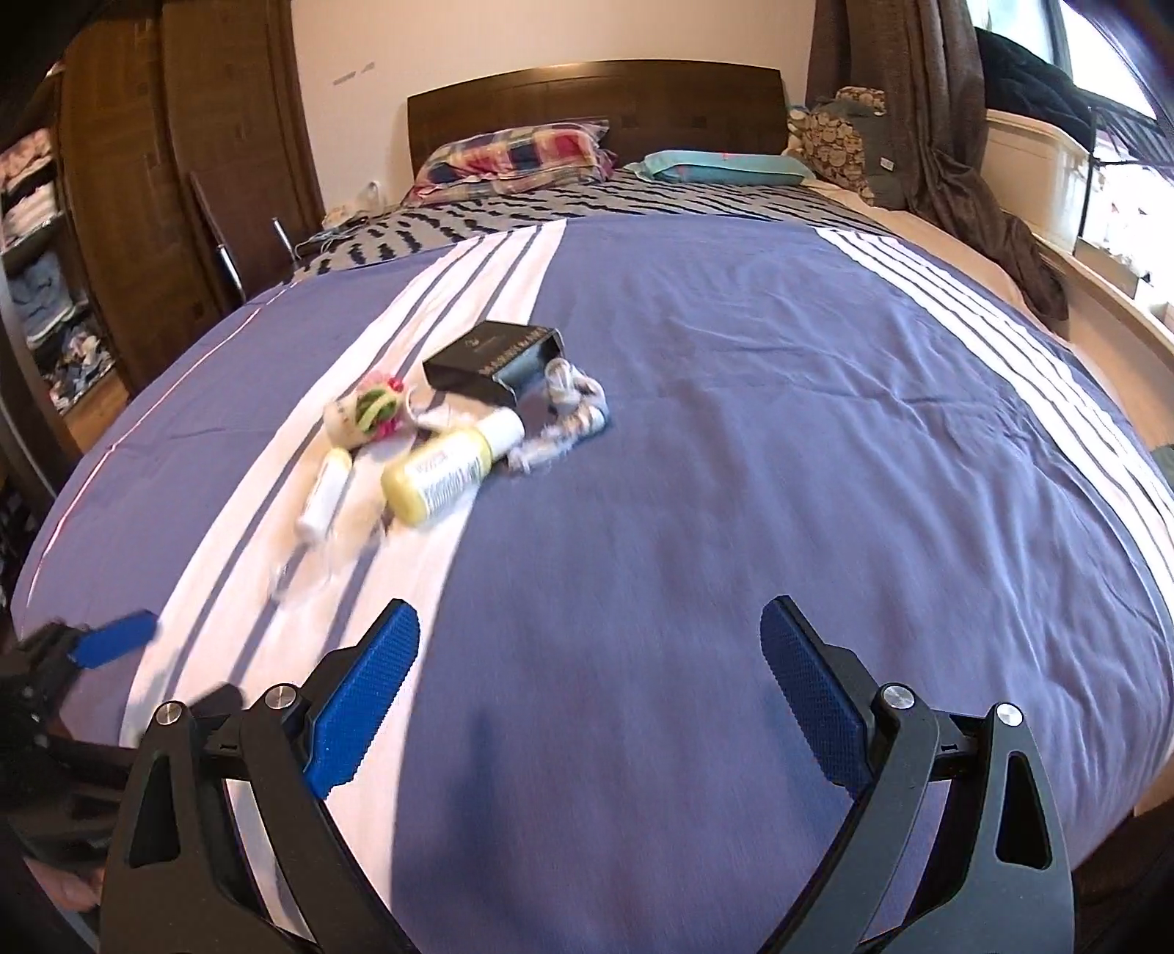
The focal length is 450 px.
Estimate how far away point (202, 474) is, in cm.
28.2
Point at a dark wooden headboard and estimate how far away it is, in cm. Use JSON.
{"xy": [658, 104], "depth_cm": 122.2}
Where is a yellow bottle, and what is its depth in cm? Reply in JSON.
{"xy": [442, 468], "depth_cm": 21.1}
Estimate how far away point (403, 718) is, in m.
0.14
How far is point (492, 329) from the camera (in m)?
0.32
